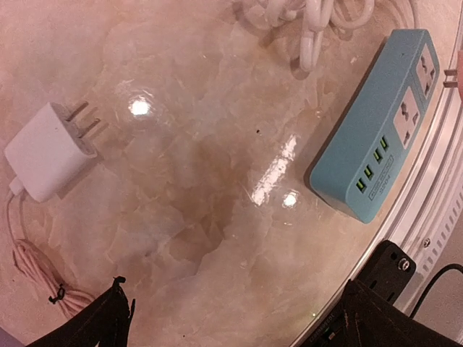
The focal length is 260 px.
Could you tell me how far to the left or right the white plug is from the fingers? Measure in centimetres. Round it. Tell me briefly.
10cm left, roughly.
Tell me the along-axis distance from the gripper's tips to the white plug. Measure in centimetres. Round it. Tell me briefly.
Roughly 4cm ahead of the tips.
